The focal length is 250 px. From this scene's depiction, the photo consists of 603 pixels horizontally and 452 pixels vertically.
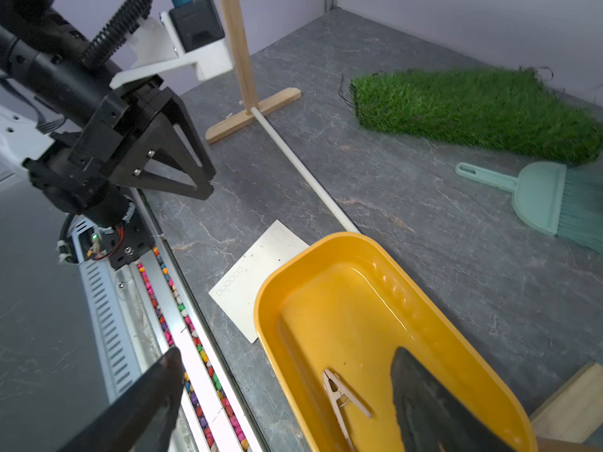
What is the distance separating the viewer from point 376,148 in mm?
460

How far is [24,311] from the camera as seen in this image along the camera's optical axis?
360mm

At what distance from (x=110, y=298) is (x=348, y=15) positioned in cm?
84.9

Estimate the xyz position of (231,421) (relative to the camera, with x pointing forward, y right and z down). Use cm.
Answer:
(28.5, -7.9, 20.5)

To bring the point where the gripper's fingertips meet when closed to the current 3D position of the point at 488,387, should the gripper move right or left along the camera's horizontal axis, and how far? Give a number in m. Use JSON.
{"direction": "right", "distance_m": 0.170}

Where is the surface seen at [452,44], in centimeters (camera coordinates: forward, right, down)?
(59.5, 34.4, -38.9)

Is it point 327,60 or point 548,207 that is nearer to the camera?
point 548,207

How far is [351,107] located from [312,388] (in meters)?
0.47

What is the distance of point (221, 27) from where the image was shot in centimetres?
16.7

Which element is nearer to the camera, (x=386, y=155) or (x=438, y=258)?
(x=438, y=258)

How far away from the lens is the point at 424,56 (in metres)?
0.58

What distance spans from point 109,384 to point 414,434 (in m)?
0.38

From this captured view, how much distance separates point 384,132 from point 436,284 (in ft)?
0.89

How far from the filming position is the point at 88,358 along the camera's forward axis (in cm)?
32.4

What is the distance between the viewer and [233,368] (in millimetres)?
306

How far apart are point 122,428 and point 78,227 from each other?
1.669ft

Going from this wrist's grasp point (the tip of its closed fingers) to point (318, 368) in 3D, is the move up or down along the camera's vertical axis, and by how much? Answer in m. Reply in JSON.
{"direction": "down", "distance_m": 0.105}

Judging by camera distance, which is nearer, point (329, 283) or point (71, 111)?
point (71, 111)

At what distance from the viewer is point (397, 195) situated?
0.41 m

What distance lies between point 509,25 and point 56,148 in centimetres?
78.7

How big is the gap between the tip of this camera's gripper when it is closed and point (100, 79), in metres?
0.22

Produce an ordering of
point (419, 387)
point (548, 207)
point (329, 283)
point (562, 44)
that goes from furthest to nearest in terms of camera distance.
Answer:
point (562, 44), point (548, 207), point (329, 283), point (419, 387)

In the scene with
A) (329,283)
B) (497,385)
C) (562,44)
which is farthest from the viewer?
(562,44)

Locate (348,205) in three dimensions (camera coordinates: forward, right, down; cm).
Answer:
(40.8, 7.4, -3.1)

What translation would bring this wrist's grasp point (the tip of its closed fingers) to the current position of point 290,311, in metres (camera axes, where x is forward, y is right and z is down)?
(0.234, -0.010, 0.054)

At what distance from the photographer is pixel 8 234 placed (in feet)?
1.42

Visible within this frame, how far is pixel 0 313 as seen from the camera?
14.20 inches
